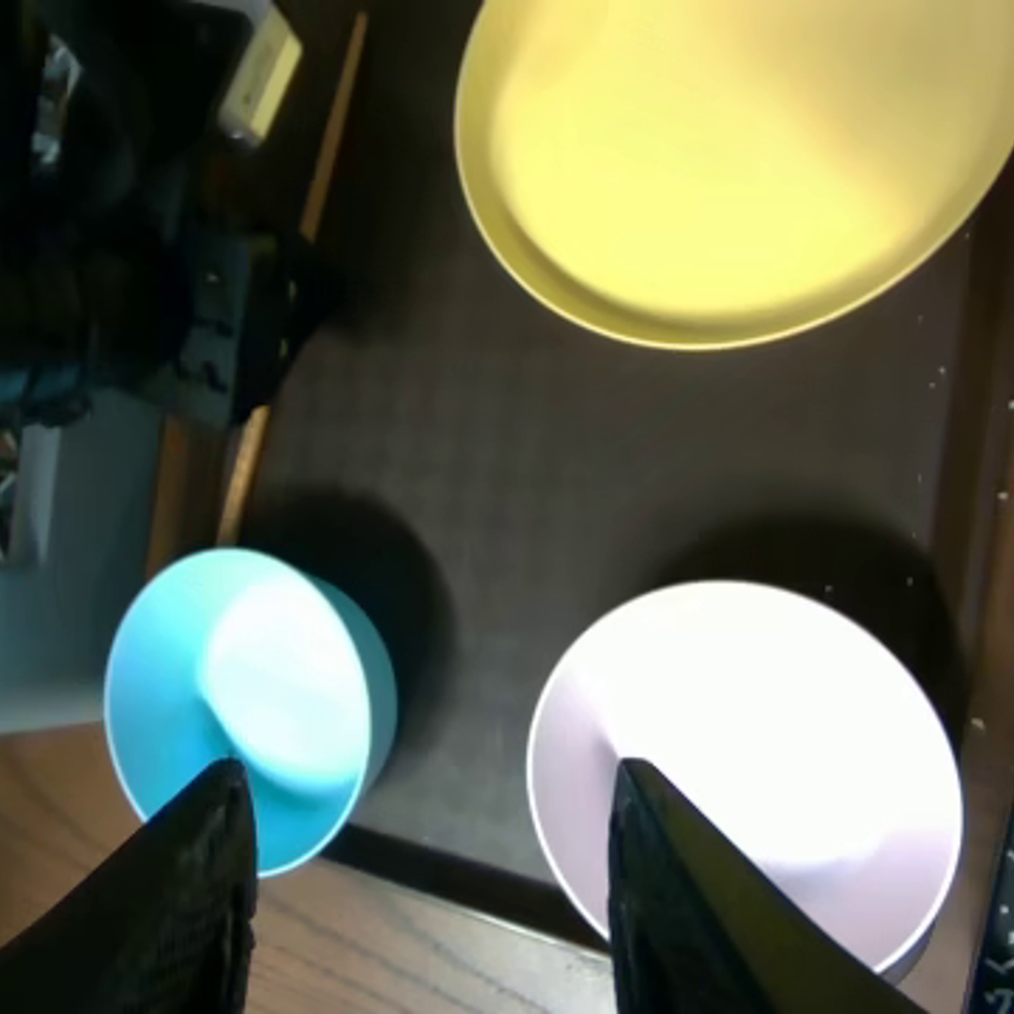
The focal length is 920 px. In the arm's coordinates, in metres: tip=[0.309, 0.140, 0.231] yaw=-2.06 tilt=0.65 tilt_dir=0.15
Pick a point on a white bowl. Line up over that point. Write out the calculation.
White bowl: pixel (725, 680)
Going straight down, the gripper lands at: (709, 663)
Offset right in the image ≈ 0.004 m
Offset up in the image ≈ -0.006 m
Image right, in the arm's axes = (cos(yaw), sin(yaw)) = (cos(-2.06), sin(-2.06)) = (-0.470, -0.883)
Image up, in the arm's axes = (-sin(yaw), cos(yaw)) = (0.883, -0.470)
Move = offset right · image right + offset up · image up = 0.004 · (-0.470, -0.883) + (-0.006) · (0.883, -0.470) = (-0.007, -0.001) m
Target = tip + move = (0.309, 0.140) + (-0.007, -0.001) = (0.302, 0.139) m
Length of the move = √((-0.007)² + (-0.001)²) = 0.007 m
Already lined up (within 0.02 m)? 0.007 < 0.02, so yes
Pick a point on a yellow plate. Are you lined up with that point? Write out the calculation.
Yellow plate: pixel (730, 153)
Going straight down, the gripper lands at: (709, 663)
Offset right in the image ≈ 0.009 m
Offset up in the image ≈ 0.174 m
Image right, in the arm's axes = (cos(yaw), sin(yaw)) = (cos(-2.06), sin(-2.06)) = (-0.470, -0.883)
Image up, in the arm's axes = (-sin(yaw), cos(yaw)) = (0.883, -0.470)
Move = offset right · image right + offset up · image up = 0.009 · (-0.470, -0.883) + 0.174 · (0.883, -0.470) = (0.149, -0.090) m
Target = tip + move = (0.309, 0.140) + (0.149, -0.090) = (0.458, 0.050) m
Length of the move = √(0.149² + (-0.090)²) = 0.174 m
Lined up (within 0.02 m)? 0.174 ≥ 0.02, so no
